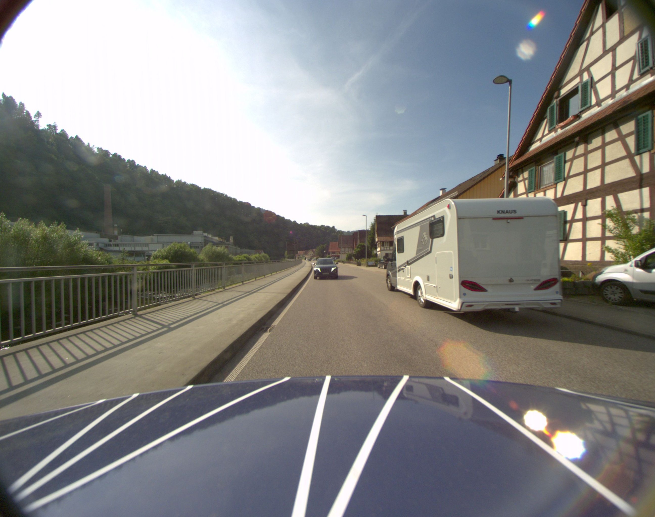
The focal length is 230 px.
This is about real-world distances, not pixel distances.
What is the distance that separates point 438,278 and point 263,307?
5.10 meters

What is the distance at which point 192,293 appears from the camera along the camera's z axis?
7.82 metres

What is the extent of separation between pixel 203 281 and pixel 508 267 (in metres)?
8.98

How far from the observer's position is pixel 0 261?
78.5 feet

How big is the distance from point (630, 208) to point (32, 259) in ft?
158

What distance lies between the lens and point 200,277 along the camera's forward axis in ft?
27.3

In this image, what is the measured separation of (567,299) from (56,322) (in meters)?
8.45

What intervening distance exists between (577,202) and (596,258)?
0.96m

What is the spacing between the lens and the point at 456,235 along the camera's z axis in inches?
194

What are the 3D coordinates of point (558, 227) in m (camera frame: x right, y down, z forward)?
(3.72, -0.54, 3.72)

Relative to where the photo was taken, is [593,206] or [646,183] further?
[646,183]

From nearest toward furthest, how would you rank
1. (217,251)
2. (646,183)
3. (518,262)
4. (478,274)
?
(518,262) < (478,274) < (646,183) < (217,251)

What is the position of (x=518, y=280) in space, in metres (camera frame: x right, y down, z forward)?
(3.04, 0.31, 3.68)

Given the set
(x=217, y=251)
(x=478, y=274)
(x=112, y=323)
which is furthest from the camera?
(x=217, y=251)

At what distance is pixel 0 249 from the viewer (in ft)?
80.0

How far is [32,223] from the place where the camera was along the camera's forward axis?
1130 inches

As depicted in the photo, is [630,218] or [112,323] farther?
[630,218]

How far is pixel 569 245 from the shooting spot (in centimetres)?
370

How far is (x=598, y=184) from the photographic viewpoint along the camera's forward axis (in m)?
8.27

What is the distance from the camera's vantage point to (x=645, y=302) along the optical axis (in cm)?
531

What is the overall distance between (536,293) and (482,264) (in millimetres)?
884

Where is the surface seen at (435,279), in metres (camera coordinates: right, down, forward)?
(2.65, 0.45, 5.72)

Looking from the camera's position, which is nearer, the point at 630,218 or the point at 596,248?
the point at 596,248
